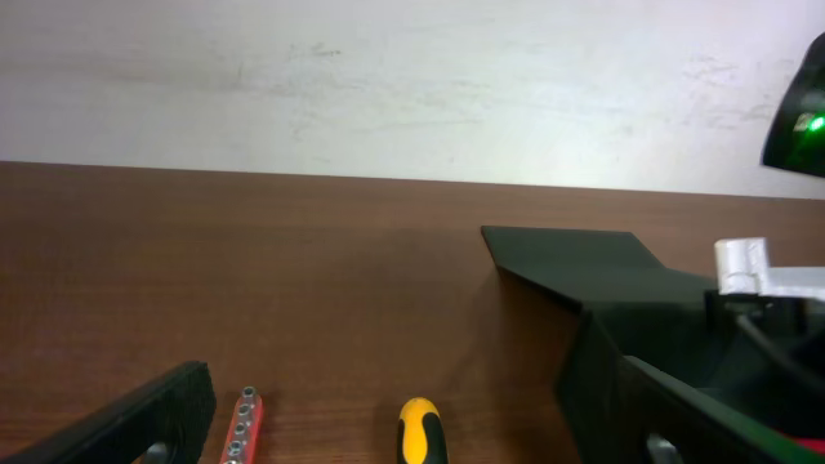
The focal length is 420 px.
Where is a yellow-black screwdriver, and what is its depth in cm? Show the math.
Position in the image: (422, 444)
Opposite edges: (398, 430), (442, 430)
Size in the image = 442 − 398 = 44 px
Physical size ≈ 2.6 cm
Depth = focal length × physical size / size in the image = 420 × 2.6 / 44 = 24.8 cm
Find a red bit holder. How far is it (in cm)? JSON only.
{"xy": [248, 418], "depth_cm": 25.3}
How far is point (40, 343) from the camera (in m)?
0.31
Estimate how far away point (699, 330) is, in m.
0.29
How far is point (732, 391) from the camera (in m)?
0.33
